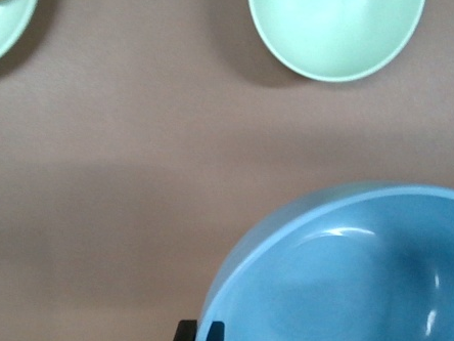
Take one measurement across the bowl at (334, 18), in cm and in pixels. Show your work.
True size ≈ 12.7 cm
Opposite edges: (253, 19), (418, 19)
Size in the image = 418 − 253 = 165 px
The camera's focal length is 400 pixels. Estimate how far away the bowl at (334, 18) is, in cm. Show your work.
Depth = focal length × true size / size in the image = 400 × 12.7 / 165 = 30.8 cm
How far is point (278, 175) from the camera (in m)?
0.374
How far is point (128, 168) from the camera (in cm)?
35.9
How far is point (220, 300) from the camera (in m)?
0.130
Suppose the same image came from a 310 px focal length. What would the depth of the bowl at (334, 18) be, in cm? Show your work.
Depth = focal length × true size / size in the image = 310 × 12.7 / 165 = 23.9 cm
